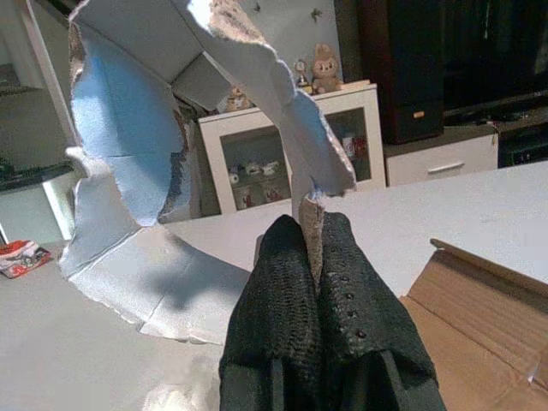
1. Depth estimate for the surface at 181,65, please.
~125 mm.
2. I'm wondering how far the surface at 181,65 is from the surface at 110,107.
~36 mm.
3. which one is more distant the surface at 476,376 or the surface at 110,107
The surface at 476,376.
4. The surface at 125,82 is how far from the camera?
~101 mm.
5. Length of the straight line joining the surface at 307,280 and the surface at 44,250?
~687 mm.
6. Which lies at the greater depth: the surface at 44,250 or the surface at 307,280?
The surface at 44,250.
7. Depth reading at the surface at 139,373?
~282 mm.
